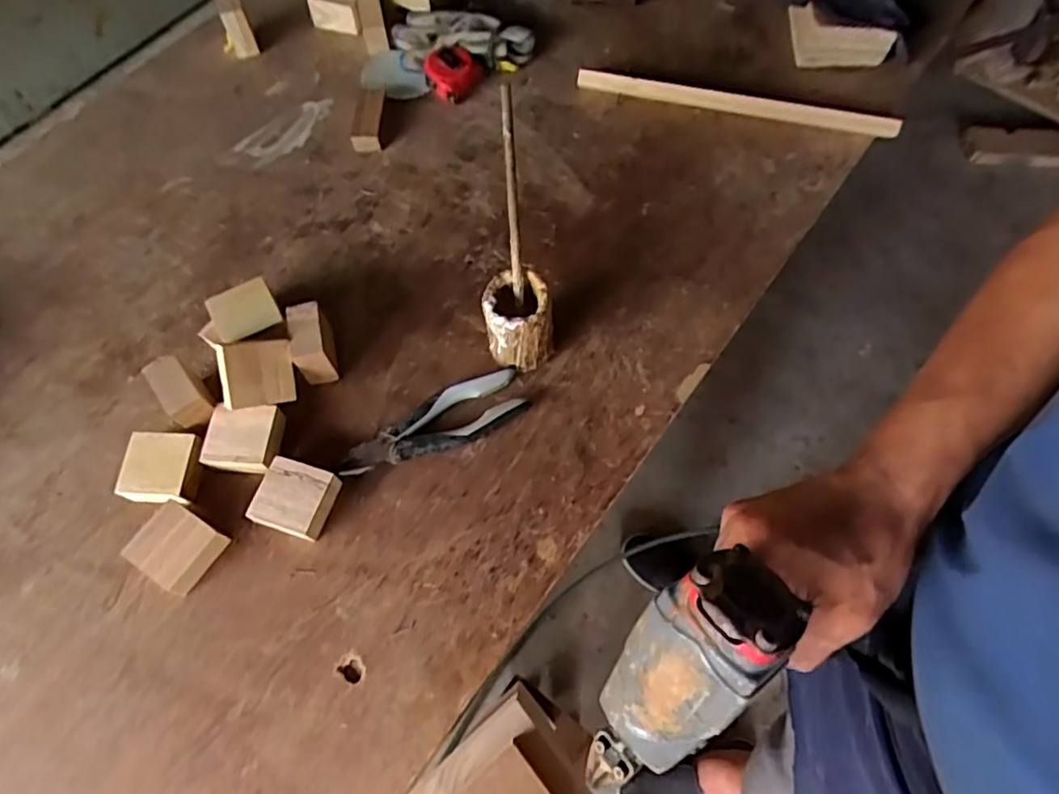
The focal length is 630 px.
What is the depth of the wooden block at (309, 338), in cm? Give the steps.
Opposite edges: (306, 302), (319, 385)
Physical size ≈ 8.3 cm
Apparent size = sqrt((319 - 306)^2 + (385 - 302)^2) = 84 px
Depth = focal length * physical size / apparent size = 630 * 8.3 / 84 = 62.2 cm
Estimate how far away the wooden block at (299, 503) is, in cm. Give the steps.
Opposite edges: (258, 486), (330, 512)
Physical size ≈ 7.1 cm
Apparent size = sqrt((330 - 258)^2 + (512 - 486)^2) = 77 px
Depth = focal length * physical size / apparent size = 630 * 7.1 / 77 = 58.1 cm
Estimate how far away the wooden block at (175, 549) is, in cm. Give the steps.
Opposite edges: (199, 517), (149, 579)
Physical size ≈ 7.0 cm
Apparent size = sqrt((199 - 149)^2 + (579 - 517)^2) = 80 px
Depth = focal length * physical size / apparent size = 630 * 7.0 / 80 = 55.1 cm
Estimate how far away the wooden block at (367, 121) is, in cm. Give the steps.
Opposite edges: (368, 90), (365, 153)
Physical size ≈ 7.7 cm
Apparent size = sqrt((368 - 365)^2 + (153 - 90)^2) = 63 px
Depth = focal length * physical size / apparent size = 630 * 7.7 / 63 = 77.0 cm
